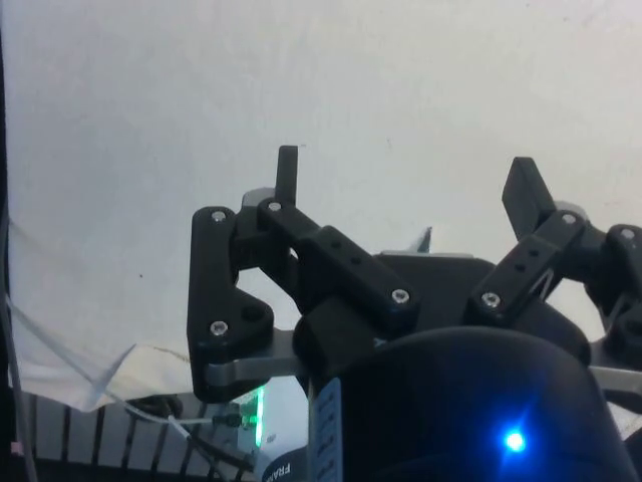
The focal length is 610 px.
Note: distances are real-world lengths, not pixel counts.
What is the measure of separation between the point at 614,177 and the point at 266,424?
0.425 metres

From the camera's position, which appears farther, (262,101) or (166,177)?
(166,177)

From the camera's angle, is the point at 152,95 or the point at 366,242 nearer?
the point at 152,95

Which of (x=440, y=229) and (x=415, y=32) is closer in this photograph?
(x=415, y=32)

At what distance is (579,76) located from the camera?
486 mm

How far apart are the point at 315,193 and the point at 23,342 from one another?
37.7cm

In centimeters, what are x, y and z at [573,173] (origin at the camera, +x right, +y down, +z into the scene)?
(22.3, -7.0, 54.7)

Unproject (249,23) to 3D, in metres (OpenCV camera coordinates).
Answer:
(-0.054, -0.166, 0.448)

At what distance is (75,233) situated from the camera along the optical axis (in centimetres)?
57.5

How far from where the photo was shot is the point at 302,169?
53.4 cm

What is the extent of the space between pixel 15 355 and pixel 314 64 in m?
0.479

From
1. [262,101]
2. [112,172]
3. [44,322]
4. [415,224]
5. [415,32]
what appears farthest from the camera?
[44,322]

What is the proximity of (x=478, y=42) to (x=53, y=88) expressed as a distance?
0.328 meters

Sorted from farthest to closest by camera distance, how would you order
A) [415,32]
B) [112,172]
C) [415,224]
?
1. [415,224]
2. [112,172]
3. [415,32]

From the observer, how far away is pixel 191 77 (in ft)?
1.556

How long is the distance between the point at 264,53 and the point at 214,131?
0.263ft

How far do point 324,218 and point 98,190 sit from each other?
203mm

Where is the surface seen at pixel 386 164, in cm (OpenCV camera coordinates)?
(5.6, -7.7, 53.4)

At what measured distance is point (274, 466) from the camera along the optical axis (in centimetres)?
61.8

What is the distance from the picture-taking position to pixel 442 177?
545 millimetres

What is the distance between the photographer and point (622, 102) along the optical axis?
0.502 m

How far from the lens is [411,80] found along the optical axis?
1.581ft

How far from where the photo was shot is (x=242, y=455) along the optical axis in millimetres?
857
